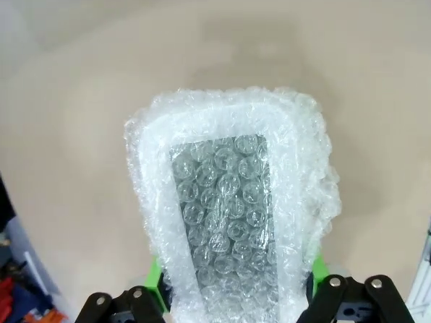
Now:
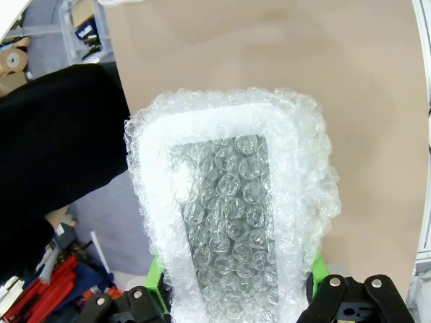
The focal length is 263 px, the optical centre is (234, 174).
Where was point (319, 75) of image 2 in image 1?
hidden
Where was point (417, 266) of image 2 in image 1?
hidden
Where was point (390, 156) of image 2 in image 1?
[371, 239]
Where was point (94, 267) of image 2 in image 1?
[31, 289]
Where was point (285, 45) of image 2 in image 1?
[194, 45]
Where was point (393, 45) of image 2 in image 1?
[398, 54]
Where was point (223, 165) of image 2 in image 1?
moved
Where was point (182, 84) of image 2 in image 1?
[41, 116]
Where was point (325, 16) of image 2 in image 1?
out of view
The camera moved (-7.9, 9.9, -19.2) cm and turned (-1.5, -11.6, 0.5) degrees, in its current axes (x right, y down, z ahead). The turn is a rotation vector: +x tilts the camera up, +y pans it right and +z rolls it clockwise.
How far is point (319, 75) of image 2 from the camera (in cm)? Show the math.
In image 1: hidden, so can't triangulate
Depth by eye ≈ 40.9 cm
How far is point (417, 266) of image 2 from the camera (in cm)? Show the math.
In image 1: hidden, so can't triangulate
Depth by eye ≈ 146.1 cm
